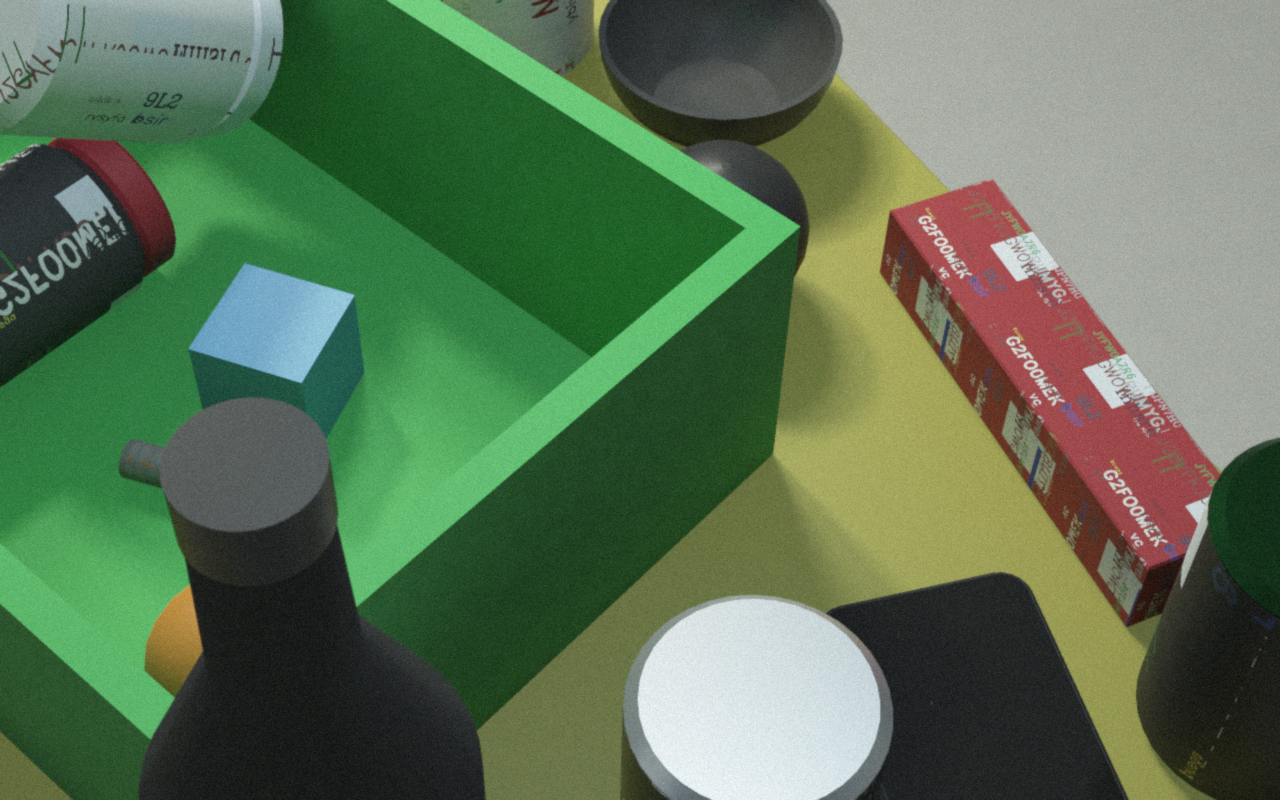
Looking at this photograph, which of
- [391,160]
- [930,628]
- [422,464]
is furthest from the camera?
[391,160]

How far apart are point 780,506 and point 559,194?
13.7 cm

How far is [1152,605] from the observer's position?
69.7 centimetres

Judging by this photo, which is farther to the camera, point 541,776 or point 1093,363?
point 1093,363

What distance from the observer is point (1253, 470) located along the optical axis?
1.995 feet

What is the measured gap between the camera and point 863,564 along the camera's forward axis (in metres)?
0.717

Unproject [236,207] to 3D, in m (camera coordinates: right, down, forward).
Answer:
(-0.161, -0.077, 0.816)

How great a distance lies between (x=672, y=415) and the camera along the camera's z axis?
656 mm

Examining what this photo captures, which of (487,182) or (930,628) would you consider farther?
(487,182)

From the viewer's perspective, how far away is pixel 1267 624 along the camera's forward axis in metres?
0.586

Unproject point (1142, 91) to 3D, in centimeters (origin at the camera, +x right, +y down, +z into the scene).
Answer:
(47.7, -29.3, 193.5)

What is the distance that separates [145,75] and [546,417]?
20.6 cm

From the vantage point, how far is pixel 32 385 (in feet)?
2.481

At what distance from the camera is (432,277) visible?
0.794m

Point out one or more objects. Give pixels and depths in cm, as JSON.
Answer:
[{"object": "box", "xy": [1053, 390], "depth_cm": 72.2}, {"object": "jar", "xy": [72, 242], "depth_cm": 72.8}]

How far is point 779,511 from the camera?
0.731m

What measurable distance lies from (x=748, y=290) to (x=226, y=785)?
28.7 centimetres

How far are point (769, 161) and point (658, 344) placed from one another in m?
0.159
